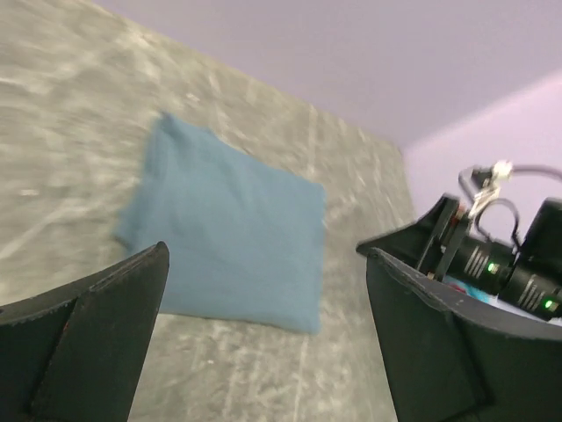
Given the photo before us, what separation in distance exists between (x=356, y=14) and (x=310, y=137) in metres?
0.223

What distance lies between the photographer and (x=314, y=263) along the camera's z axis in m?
0.555

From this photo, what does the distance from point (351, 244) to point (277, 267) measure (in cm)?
19.6

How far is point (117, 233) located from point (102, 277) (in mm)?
290

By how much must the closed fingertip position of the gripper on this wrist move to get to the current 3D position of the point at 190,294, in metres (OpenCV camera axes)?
(-0.098, 0.076, 0.249)

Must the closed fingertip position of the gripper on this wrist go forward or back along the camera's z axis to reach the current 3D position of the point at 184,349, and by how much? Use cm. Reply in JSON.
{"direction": "forward", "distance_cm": 22.5}

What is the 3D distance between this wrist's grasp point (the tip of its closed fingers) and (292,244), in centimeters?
38.8

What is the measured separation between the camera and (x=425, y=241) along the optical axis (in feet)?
1.238

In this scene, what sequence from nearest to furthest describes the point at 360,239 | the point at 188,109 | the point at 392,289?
the point at 392,289
the point at 188,109
the point at 360,239

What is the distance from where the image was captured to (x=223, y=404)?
1.253 feet

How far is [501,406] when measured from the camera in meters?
0.062

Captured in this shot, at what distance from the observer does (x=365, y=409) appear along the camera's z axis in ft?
1.722

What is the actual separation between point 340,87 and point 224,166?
31.3 cm

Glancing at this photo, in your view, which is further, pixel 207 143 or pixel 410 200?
pixel 410 200

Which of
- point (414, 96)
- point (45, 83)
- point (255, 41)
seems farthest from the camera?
point (414, 96)

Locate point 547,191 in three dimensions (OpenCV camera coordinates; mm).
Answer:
(533, -44, 677)

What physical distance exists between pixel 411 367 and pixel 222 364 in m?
0.343

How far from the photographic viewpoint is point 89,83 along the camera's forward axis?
400mm

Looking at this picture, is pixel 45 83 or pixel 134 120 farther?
pixel 134 120

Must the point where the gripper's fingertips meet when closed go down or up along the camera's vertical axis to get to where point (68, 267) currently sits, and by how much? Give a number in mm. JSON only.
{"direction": "down", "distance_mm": 34}

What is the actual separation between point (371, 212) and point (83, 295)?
2.214ft

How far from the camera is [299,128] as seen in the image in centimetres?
64.5

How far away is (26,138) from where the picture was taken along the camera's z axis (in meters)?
0.338

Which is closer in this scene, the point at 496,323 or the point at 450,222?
the point at 496,323

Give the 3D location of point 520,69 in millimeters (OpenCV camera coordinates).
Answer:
(470, -280, 664)

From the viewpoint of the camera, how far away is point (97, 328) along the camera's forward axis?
92mm

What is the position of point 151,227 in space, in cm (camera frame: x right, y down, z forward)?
(-14.7, 1.6, 39.4)
